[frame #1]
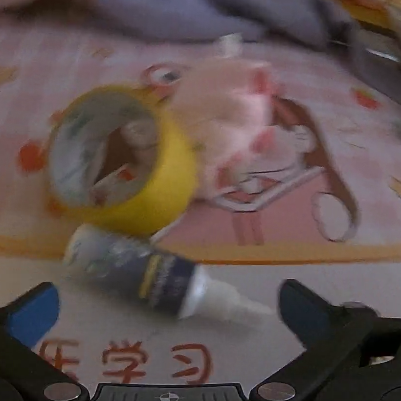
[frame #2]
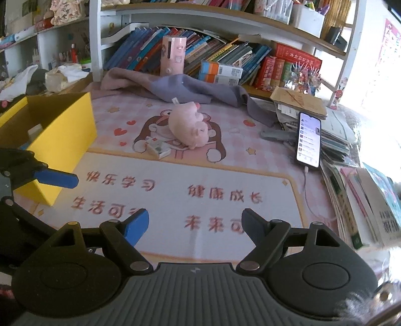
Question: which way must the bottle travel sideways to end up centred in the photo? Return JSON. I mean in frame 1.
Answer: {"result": "right"}

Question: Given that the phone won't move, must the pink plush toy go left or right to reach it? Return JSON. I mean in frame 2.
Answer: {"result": "right"}

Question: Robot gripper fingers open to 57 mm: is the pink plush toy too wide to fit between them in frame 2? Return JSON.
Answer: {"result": true}

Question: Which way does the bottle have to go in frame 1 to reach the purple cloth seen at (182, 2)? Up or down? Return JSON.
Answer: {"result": "up"}

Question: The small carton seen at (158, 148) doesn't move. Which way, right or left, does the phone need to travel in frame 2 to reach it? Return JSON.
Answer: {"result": "left"}

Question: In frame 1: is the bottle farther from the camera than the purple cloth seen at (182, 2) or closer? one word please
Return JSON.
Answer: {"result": "closer"}

